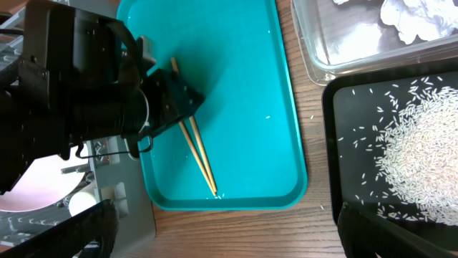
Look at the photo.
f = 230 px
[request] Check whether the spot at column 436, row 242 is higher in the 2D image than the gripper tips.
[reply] No.
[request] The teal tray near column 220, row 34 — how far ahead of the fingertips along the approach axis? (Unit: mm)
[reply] About 316 millimetres.
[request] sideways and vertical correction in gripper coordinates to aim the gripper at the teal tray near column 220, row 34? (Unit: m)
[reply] Left by 0.013 metres and up by 0.053 metres.
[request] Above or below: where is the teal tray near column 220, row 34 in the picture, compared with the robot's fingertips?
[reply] Above.
